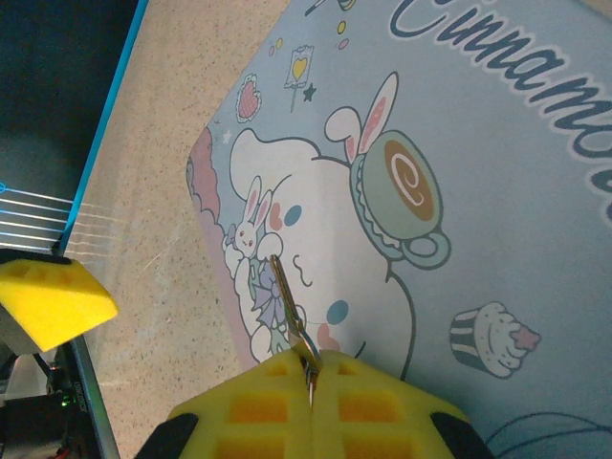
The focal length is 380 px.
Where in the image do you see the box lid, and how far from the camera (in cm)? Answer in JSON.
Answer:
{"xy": [478, 191], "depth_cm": 7.8}

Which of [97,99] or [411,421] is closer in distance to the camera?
[411,421]

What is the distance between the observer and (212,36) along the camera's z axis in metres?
0.340

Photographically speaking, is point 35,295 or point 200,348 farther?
point 200,348

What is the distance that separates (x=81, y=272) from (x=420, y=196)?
0.194 metres

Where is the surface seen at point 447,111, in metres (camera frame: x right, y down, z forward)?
(0.033, -0.029, 0.087)

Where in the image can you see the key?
(288, 304)

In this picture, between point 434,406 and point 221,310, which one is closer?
point 434,406

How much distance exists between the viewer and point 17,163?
54.6 centimetres

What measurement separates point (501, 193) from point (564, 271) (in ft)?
0.062

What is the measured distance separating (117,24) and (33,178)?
264 mm

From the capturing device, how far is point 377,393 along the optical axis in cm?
7.2

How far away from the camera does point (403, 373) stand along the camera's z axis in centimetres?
8.3

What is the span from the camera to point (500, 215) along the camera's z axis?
74 millimetres

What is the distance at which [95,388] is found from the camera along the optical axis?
0.396m

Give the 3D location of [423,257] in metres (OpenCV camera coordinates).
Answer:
(0.026, 0.005, 0.084)

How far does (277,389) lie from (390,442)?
23mm

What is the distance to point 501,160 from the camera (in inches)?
3.01

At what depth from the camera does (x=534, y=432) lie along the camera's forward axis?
0.063 meters
